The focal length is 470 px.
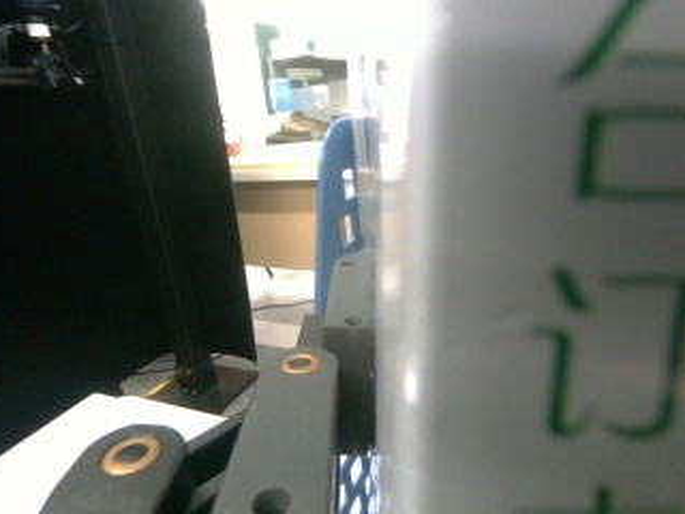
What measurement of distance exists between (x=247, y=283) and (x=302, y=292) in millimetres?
924

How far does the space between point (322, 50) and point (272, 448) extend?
15.633 ft

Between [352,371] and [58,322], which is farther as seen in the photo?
[58,322]

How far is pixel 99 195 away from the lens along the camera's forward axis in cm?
131.3

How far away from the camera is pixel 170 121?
129.8cm

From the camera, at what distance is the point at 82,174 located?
4.163 feet

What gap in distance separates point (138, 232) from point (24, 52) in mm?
514

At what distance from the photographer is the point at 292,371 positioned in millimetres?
79

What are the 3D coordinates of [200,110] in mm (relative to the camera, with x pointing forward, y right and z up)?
(1288, -385, 399)

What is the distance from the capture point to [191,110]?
1.289 metres

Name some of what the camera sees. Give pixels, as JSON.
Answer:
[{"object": "glossy cover", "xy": [602, 266]}]

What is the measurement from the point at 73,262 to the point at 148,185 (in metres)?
0.278

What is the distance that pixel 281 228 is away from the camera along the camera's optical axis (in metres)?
1.730

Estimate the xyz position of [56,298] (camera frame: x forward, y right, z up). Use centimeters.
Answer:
(122.6, -72.8, -10.7)

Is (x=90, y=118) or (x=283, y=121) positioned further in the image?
(x=283, y=121)

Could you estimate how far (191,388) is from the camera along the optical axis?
1504 millimetres

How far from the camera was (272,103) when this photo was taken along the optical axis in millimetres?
4448
